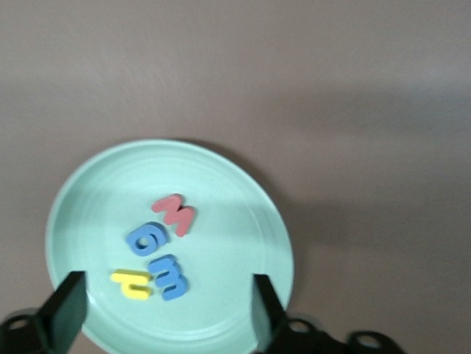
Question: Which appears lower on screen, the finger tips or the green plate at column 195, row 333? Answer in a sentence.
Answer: In the image, the green plate at column 195, row 333 appears lower than the finger tips.

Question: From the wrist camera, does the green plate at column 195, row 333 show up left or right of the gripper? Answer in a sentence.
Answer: The answer is right.

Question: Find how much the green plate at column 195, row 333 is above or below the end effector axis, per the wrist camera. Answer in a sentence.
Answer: Moving 9.5 cm down aligns it.

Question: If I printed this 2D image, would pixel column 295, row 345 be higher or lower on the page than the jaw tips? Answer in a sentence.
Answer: Pixel column 295, row 345 is lower in the 2D image.

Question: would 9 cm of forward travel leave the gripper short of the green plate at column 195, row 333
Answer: Yes

